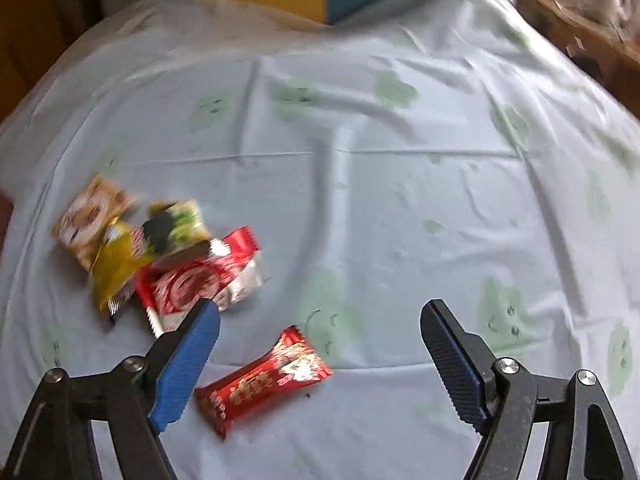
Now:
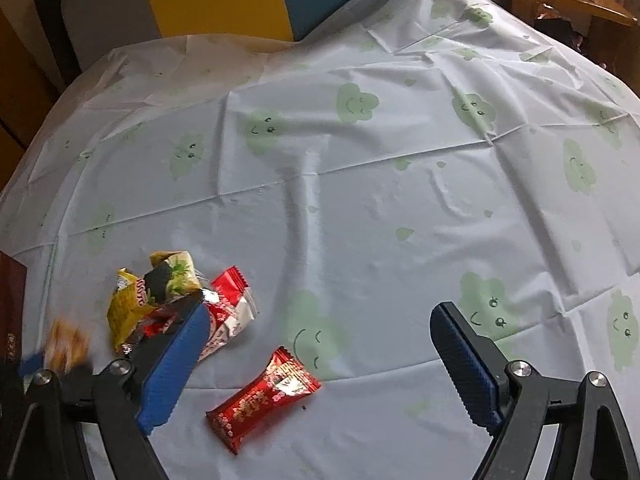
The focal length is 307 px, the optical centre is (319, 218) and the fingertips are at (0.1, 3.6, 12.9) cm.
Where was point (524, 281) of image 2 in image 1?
[541, 295]
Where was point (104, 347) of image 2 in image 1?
[85, 299]
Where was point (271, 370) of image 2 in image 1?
[279, 350]
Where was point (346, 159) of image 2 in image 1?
[381, 142]
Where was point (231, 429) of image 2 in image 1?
[225, 410]
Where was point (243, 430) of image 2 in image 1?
[238, 413]
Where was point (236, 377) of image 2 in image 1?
[236, 352]
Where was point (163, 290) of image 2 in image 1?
[164, 240]
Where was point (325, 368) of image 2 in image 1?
[337, 355]
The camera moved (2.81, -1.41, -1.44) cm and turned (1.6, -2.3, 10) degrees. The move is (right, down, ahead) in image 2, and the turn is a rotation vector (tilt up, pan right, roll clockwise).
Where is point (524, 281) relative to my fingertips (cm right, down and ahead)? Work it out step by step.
Match in image 1: (541, 295)
Lens distortion: too large to triangulate
Depth ~ 18.4 cm
Right of the camera ~ 14.9 cm
Down from the camera ~ 4.6 cm
Offset = (right, down, depth) - fingertips = (14.9, 4.6, 18.4) - (0.1, 3.6, 12.9) = (14.8, 1.0, 5.5) cm
Between the fingers? no
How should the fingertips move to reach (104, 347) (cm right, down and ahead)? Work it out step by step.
Match in image 1: (85, 299)
Lens distortion: too large to triangulate
Depth ~ 21.3 cm
Right of the camera ~ -20.0 cm
Down from the camera ~ 12.0 cm
Offset = (right, down, depth) - fingertips = (-20.0, 12.0, 21.3) - (0.1, 3.6, 12.9) = (-20.1, 8.4, 8.4) cm
Between the fingers? no
